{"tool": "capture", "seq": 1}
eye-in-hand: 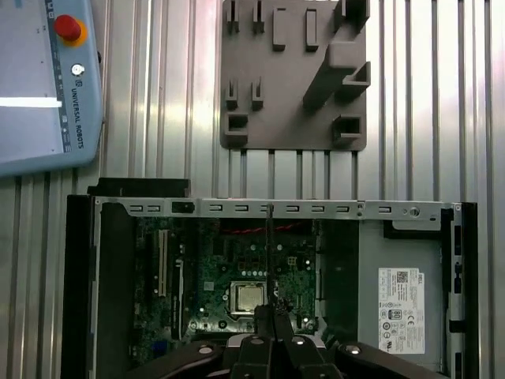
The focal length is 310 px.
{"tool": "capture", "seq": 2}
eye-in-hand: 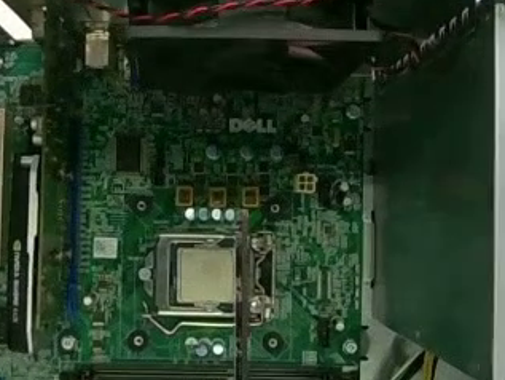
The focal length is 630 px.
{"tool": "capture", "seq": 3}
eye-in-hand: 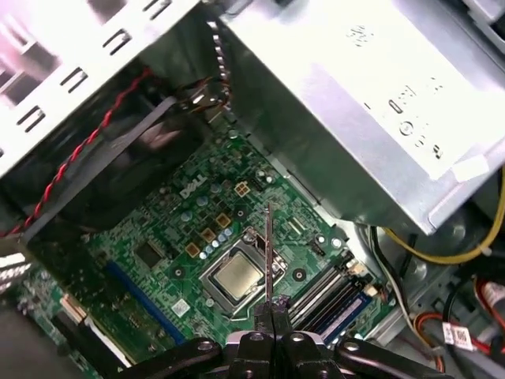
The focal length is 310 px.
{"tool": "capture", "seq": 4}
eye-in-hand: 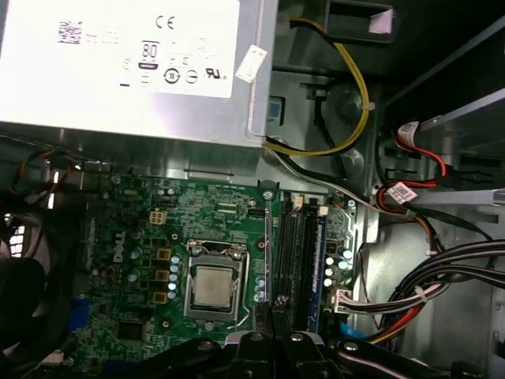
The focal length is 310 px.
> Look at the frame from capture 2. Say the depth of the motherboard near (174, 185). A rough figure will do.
about 14 in
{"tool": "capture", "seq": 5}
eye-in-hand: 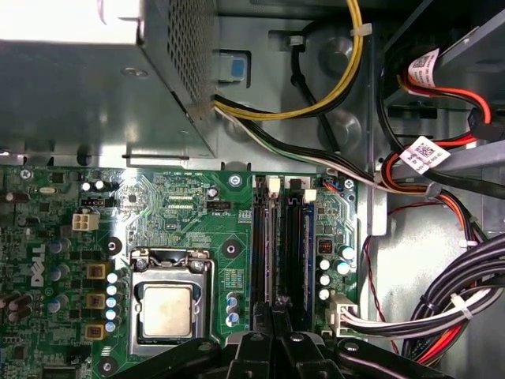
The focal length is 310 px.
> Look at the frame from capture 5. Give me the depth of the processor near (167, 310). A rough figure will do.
about 7 in
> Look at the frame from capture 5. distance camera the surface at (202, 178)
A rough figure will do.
about 8 in
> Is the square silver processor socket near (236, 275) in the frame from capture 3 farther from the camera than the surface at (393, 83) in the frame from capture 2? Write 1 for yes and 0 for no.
0
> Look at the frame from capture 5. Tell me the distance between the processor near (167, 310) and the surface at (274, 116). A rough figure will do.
about 5 in
